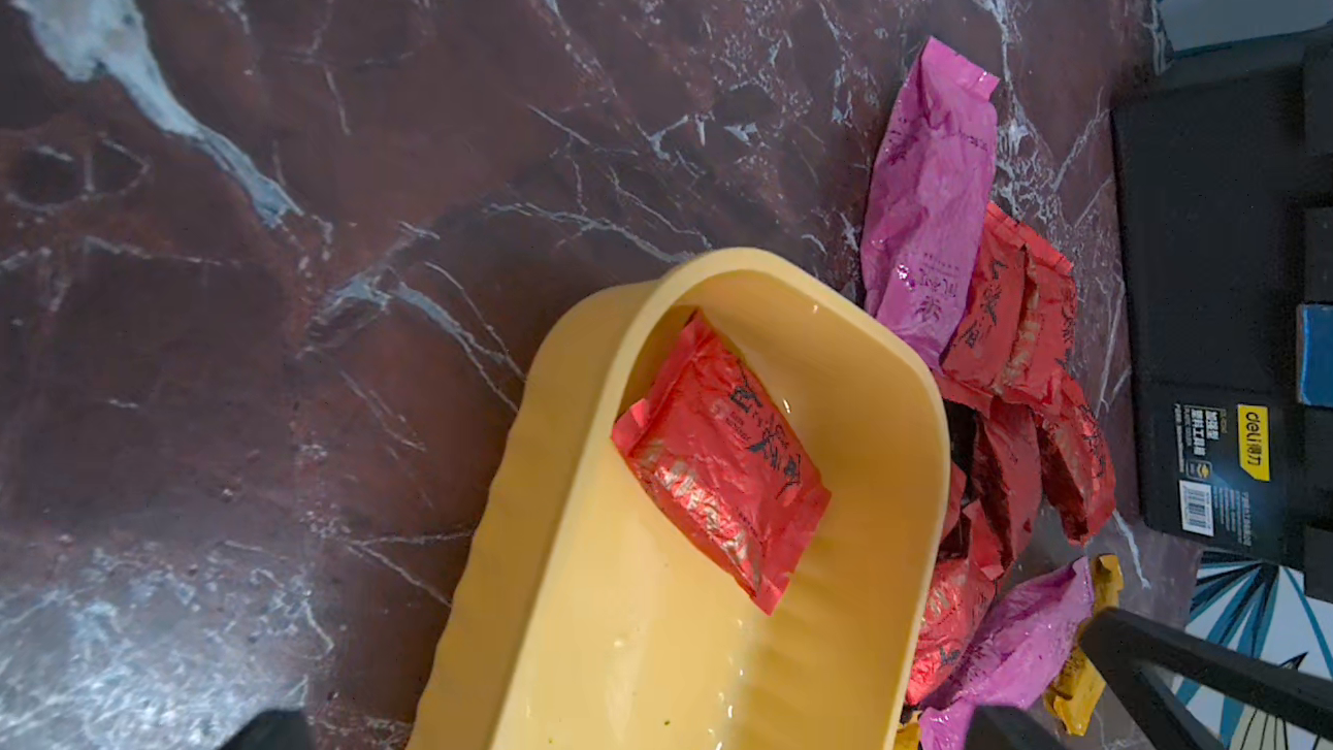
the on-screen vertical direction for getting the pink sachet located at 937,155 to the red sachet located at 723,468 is down
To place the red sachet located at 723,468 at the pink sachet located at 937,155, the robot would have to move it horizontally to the right in the image.
